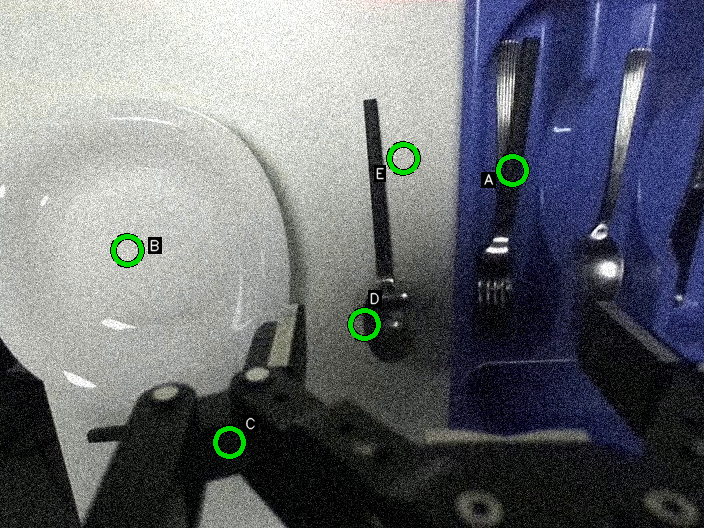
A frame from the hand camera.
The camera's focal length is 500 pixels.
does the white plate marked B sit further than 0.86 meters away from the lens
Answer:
nope
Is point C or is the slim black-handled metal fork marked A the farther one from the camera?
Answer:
the slim black-handled metal fork marked A
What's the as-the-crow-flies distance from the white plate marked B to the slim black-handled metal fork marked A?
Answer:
0.277 meters
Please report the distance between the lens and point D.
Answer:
0.375 meters
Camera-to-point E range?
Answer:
0.349 meters
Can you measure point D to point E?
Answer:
0.124 meters
